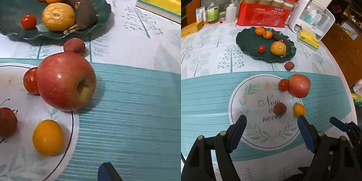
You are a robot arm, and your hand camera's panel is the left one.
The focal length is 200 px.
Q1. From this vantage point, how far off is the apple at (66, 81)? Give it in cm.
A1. 19 centimetres

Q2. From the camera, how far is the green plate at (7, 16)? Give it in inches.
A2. 14 inches

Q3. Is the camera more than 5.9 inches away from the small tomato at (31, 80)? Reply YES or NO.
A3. YES

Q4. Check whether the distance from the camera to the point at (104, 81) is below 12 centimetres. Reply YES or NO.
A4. NO

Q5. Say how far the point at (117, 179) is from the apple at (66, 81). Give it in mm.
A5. 113 millimetres

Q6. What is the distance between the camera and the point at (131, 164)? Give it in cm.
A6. 20 centimetres

